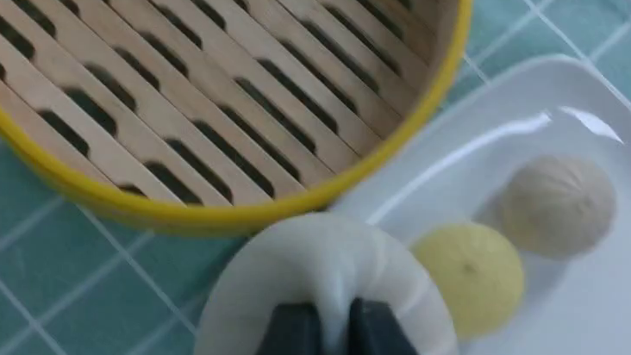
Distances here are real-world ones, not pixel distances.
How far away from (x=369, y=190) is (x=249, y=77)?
0.08 meters

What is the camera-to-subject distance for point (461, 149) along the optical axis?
388 mm

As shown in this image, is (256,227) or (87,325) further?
(87,325)

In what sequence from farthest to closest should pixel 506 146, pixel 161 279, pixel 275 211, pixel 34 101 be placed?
pixel 506 146, pixel 161 279, pixel 34 101, pixel 275 211

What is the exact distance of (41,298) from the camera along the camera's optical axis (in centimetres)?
34.9

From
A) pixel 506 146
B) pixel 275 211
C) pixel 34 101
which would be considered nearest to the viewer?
pixel 275 211

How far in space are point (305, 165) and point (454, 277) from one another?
8.2 centimetres

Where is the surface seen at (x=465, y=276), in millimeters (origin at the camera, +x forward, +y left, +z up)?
(340, -65, -43)

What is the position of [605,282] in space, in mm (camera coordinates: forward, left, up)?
(392, -144, -52)

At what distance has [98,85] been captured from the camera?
34.2 centimetres

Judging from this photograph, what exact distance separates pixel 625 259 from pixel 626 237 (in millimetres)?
11

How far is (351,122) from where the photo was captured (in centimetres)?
35.9

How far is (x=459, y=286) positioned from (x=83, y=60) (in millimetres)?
194

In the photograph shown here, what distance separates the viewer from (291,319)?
10.9cm

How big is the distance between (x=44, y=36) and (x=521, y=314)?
258 millimetres

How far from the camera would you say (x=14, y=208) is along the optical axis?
354mm

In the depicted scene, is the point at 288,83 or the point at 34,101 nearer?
the point at 34,101

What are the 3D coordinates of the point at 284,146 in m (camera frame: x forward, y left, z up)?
(0.353, 0.014, 0.014)

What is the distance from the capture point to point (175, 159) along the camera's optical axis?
1.126ft

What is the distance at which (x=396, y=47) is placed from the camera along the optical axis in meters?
0.37

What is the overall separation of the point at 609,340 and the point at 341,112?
17.4 cm

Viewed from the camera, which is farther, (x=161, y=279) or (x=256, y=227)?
(x=161, y=279)

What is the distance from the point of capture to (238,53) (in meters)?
0.36
